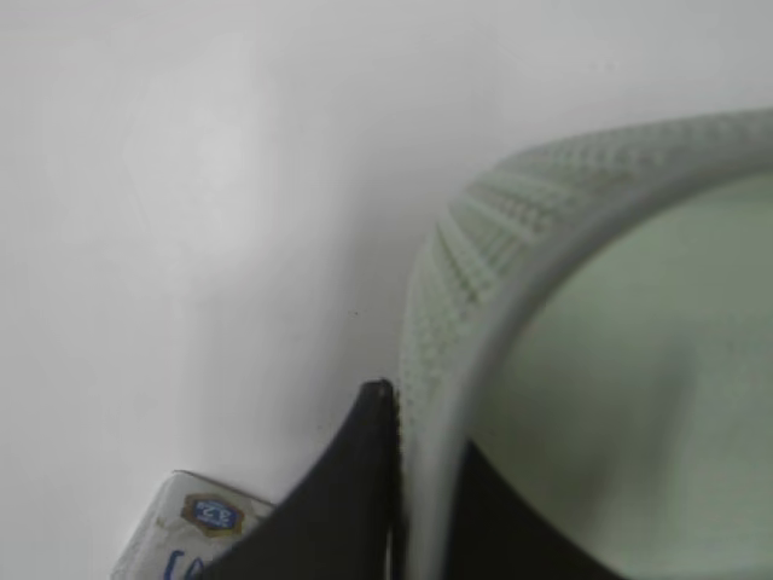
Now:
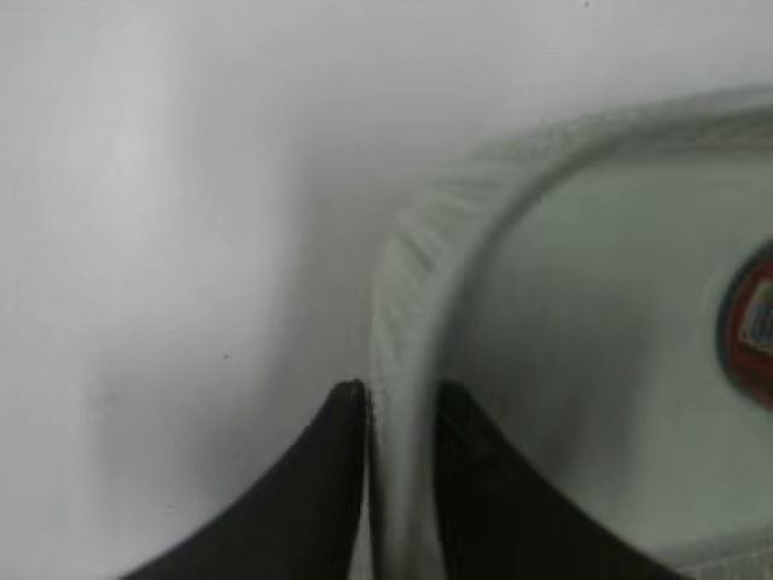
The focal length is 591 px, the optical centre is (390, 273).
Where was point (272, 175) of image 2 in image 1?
[415, 192]
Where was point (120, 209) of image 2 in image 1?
[317, 212]
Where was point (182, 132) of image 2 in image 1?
[361, 163]
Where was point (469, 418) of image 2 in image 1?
on the gripper
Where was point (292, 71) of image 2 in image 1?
[434, 124]
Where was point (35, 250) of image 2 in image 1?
[263, 237]
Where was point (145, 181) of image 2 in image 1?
[335, 194]
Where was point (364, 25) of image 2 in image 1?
[482, 94]
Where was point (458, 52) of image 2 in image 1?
[544, 112]
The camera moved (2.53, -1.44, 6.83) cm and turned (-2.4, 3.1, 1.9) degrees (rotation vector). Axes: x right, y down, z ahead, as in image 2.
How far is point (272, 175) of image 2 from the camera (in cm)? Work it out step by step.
In image 1: (415, 192)
Lens distortion: small
With the camera's turn undone = (415, 192) rotated by (2.4, -3.1, -1.9) degrees = (380, 166)
Parallax in x = 380 - 272 = 108 px
Pixels from centre = 380 - 390 = -10 px
Depth = (focal length · move right - pixels from centre · move ahead) / parallax = (591 · 2.53 - (-10) · 6.83) / 108 = (1495.23 - (-68.3)) / 108 = 1563.53 / 108 = 14.5 cm
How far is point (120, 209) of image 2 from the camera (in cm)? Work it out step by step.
In image 1: (317, 212)
Lens distortion: small
With the camera's turn undone = (317, 212) rotated by (2.4, -3.1, -1.9) degrees = (281, 189)
Parallax in x = 281 - 120 = 161 px
Pixels from centre = 281 - 390 = -109 px
Depth = (focal length · move right - pixels from centre · move ahead) / parallax = (591 · 2.53 - (-109) · 6.83) / 161 = (1495.23 - (-744.47)) / 161 = 2239.7 / 161 = 13.9 cm
